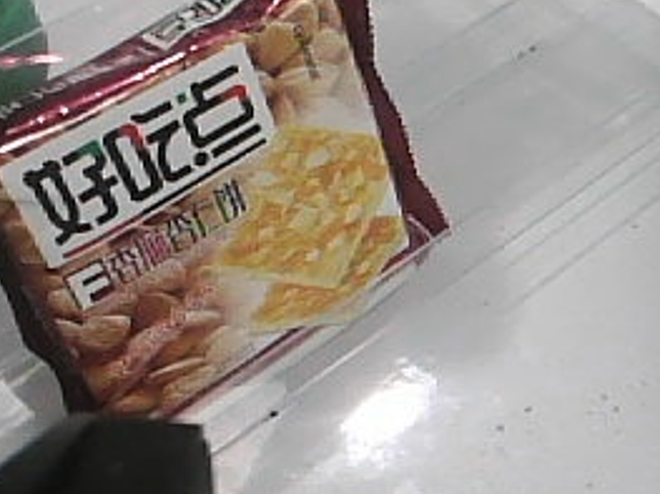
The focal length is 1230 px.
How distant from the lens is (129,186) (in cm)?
36.5

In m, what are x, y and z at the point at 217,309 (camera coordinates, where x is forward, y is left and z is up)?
(0.400, 0.036, -0.020)

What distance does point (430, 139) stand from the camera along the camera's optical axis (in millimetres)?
509

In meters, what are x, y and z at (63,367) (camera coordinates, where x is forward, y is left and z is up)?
(0.385, 0.080, -0.036)

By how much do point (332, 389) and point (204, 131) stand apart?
0.112 m

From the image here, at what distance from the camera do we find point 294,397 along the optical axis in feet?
1.425

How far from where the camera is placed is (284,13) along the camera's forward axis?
37.5cm

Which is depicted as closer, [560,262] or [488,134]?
[560,262]

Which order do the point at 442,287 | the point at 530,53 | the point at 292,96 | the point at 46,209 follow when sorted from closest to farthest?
the point at 46,209 → the point at 292,96 → the point at 442,287 → the point at 530,53

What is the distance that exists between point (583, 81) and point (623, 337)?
0.134 m

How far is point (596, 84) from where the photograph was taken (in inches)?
20.48

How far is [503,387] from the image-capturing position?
429mm

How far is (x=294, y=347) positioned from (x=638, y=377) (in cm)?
12.1

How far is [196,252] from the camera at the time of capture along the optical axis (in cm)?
38.6

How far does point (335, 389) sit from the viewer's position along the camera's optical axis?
1.427ft

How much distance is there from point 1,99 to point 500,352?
7.39 inches

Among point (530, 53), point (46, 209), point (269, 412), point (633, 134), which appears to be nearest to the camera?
point (46, 209)

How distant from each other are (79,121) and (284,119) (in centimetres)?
6.5

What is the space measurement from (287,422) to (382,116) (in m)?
0.110

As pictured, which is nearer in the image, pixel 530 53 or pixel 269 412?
pixel 269 412

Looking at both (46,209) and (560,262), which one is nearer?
(46,209)

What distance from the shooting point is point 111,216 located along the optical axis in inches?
14.39

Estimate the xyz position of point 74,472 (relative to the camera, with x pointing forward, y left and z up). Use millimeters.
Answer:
(106, 21, -19)
